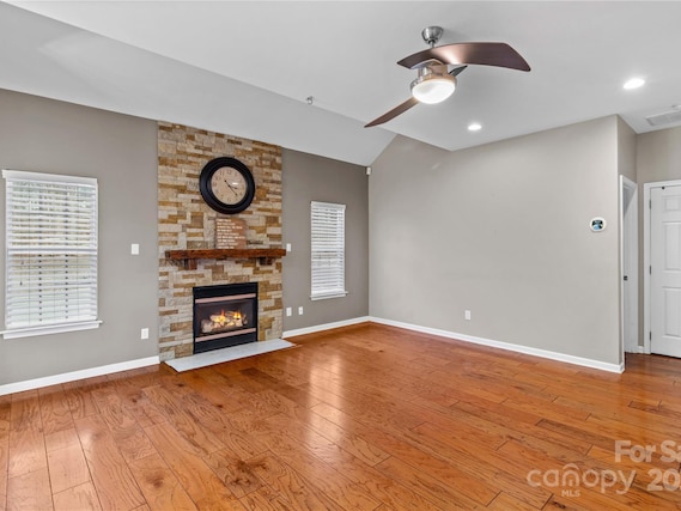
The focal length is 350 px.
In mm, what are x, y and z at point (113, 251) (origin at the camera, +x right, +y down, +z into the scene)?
(-2538, -40, 4085)

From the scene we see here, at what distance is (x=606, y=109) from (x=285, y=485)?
180 inches

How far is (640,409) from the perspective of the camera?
2.94 metres

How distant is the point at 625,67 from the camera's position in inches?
110

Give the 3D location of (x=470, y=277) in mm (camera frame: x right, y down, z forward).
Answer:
(1928, 318, 5147)

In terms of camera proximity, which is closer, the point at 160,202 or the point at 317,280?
the point at 160,202

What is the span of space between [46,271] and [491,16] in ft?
14.8

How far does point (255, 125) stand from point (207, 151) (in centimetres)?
72

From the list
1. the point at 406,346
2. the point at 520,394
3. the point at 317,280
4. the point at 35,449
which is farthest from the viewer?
the point at 317,280

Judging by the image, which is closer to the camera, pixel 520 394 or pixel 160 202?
pixel 520 394

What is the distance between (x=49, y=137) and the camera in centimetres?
373

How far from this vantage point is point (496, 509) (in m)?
1.88

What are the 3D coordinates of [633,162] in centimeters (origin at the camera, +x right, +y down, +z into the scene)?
(373, -119, 435)

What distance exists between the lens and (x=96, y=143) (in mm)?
3991

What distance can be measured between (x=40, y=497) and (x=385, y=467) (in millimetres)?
2014

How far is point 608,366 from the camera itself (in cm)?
387

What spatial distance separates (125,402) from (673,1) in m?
5.02

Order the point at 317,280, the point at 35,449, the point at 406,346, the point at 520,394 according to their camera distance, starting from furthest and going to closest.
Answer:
1. the point at 317,280
2. the point at 406,346
3. the point at 520,394
4. the point at 35,449

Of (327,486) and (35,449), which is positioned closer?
(327,486)

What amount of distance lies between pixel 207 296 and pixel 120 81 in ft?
8.49

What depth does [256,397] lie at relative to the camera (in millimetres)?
3383

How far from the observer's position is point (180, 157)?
14.8 feet

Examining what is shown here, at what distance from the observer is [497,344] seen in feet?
15.9
